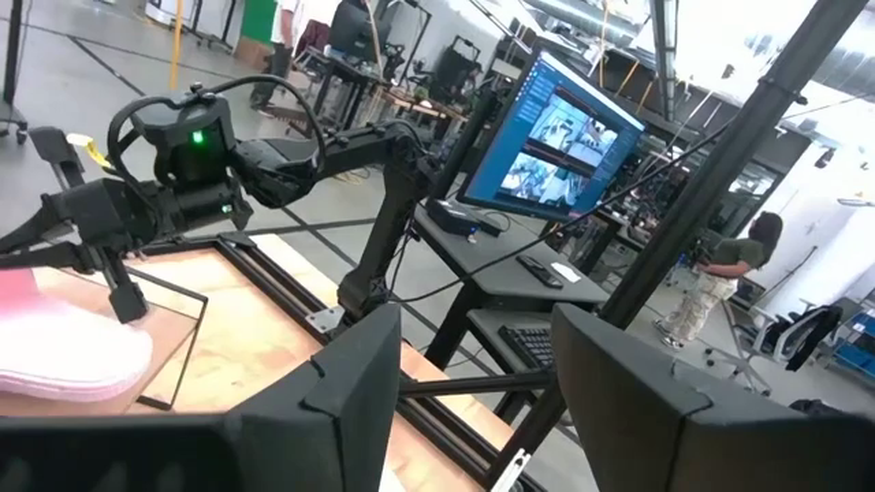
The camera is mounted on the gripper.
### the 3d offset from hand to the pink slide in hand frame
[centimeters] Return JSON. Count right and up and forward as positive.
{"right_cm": -33.5, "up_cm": -16.5, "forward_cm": 23.4}

